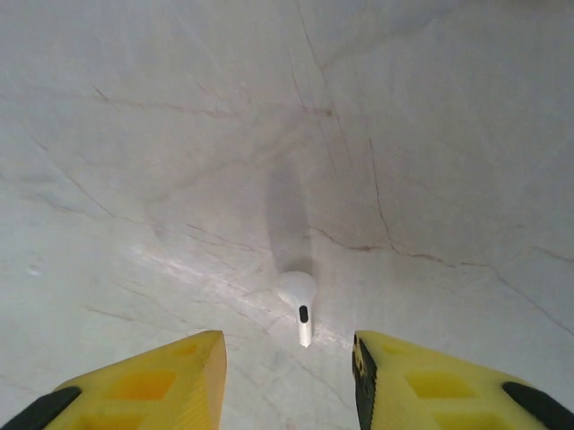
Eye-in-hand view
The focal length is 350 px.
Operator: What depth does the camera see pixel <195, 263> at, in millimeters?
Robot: Approximately 155mm.
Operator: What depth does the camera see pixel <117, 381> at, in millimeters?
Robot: Approximately 67mm.
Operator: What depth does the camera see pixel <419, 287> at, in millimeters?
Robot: Approximately 137mm.
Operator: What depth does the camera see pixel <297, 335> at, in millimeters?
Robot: Approximately 151mm.
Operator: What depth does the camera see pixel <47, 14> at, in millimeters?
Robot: Approximately 150mm.
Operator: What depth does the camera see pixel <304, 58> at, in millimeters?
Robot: Approximately 132mm.
